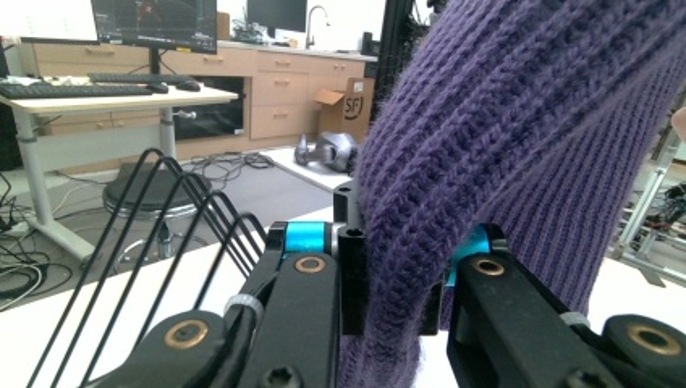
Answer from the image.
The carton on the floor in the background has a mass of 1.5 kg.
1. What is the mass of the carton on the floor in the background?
1.5 kg
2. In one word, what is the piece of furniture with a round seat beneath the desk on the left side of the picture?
Stool
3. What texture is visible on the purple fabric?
The purple fabric has a ribbed, knitted texture.
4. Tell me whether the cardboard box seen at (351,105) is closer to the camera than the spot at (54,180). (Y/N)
N
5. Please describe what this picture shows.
A robotic gripper holds a purple knitted item above a white surface, with a black wire rack beside it and a room containing desks, cabinets and cables in the background.
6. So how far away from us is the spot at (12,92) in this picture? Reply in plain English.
I'd say 1.10 m.
